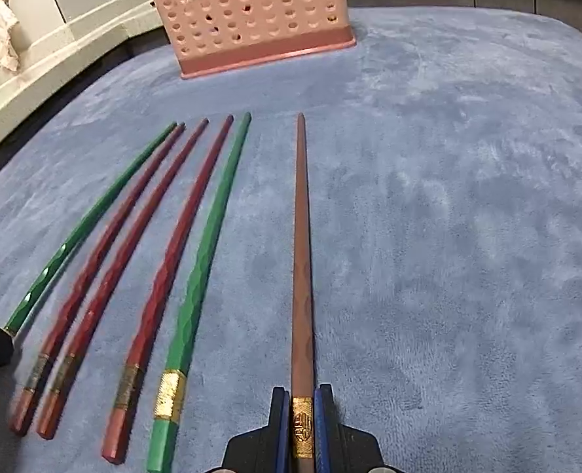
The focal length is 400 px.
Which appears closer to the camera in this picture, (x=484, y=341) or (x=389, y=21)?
(x=484, y=341)

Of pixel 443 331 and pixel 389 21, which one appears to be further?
pixel 389 21

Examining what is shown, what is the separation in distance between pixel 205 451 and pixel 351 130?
0.19 meters

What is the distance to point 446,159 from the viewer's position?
0.664 ft

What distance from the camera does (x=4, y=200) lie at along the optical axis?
0.32 meters

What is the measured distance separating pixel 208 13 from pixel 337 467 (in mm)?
394

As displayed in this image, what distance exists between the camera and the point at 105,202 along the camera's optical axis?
9.57 inches

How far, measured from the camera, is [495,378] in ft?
0.38

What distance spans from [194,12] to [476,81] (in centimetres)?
26.5

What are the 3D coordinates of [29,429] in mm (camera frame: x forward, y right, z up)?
(137, -118, -79)

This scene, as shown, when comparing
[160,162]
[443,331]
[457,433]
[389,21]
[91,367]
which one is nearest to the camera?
[457,433]

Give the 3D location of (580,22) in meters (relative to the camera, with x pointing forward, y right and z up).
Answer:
(0.548, 0.535, 0.439)

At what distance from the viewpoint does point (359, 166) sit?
21.2 cm

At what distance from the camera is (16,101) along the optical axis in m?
0.48

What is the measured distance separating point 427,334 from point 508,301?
35 mm

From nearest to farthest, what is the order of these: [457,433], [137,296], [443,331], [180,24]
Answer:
[457,433] → [443,331] → [137,296] → [180,24]

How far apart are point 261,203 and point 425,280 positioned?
94 millimetres

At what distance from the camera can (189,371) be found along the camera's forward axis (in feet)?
0.47

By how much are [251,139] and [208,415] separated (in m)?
0.18

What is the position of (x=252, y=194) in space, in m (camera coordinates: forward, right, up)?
(0.214, -0.020, 0.022)

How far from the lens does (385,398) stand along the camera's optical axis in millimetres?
120

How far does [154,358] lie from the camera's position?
0.15 m

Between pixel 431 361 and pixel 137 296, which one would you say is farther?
pixel 137 296
